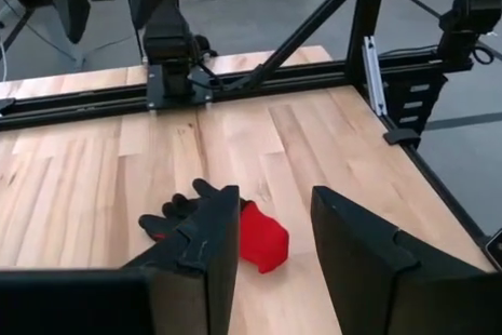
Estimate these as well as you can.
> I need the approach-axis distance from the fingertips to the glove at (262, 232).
26.2 cm
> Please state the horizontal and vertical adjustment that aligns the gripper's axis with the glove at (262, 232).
right: 0.9 cm, then down: 18.8 cm
